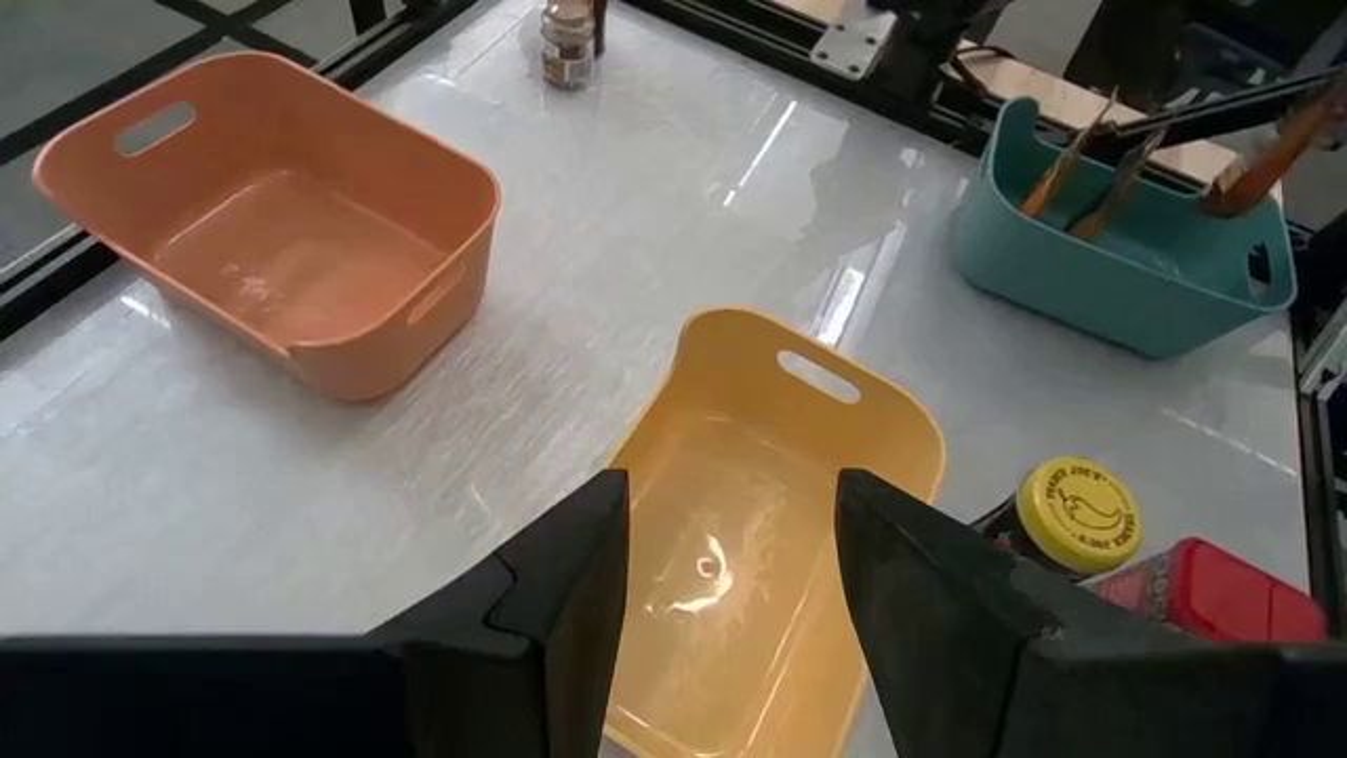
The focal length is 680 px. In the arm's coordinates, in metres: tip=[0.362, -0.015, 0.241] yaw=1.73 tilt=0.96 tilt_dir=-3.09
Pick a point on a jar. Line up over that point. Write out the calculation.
Jar: at (1068, 519)
Where the gripper would land: (622, 729)
Error right in the image ≈ 0.175 m
Error up in the image ≈ 0.068 m
Image right, in the arm's axes = (cos(yaw), sin(yaw)) = (cos(1.73), sin(1.73)) = (-0.159, 0.987)
Image up, in the arm's axes = (-sin(yaw), cos(yaw)) = (-0.987, -0.159)
Move = error right × image right + error up × image up = 0.175 × (-0.159, 0.987) + 0.068 × (-0.987, -0.159) = (-0.095, 0.162) m
Goal = tip + move = (0.362, -0.015) + (-0.095, 0.162) = (0.267, 0.147) m
Distance to move = √((-0.095)² + 0.162²) = 0.188 m
Lined up already (within 0.02 m)? 0.188 ≥ 0.02, so no
